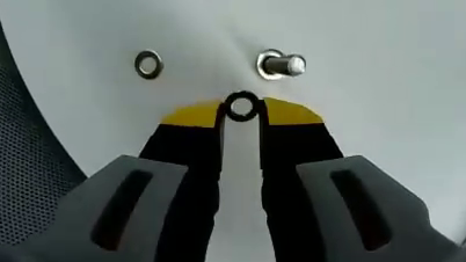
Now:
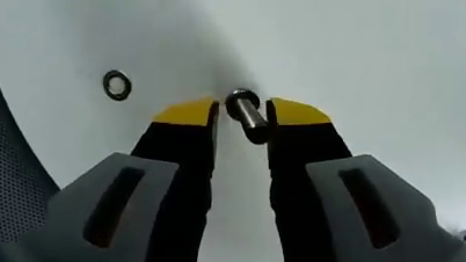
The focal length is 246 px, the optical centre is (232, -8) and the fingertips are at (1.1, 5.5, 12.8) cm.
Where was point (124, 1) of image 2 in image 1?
out of view
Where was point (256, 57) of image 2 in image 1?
[273, 32]
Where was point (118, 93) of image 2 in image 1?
[150, 72]
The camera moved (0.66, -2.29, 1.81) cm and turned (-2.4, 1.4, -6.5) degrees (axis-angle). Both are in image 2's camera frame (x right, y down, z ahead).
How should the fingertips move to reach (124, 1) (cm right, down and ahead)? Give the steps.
Match in image 1: out of view, so can't triangulate
Depth ~ 14.4 cm
Right of the camera ~ -6.8 cm
Down from the camera ~ 0.6 cm
Offset = (right, down, depth) - fingertips = (-6.8, 0.6, 14.4) - (1.1, 5.5, 12.8) = (-7.9, -4.9, 1.6) cm
Between the fingers? no
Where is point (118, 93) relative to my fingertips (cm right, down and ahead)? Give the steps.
Match in image 1: (150, 72)
Lens distortion: too large to triangulate
Depth ~ 13.0 cm
Right of the camera ~ -7.0 cm
Down from the camera ~ 6.3 cm
Offset = (right, down, depth) - fingertips = (-7.0, 6.3, 13.0) - (1.1, 5.5, 12.8) = (-8.1, 0.8, 0.2) cm
Between the fingers? no
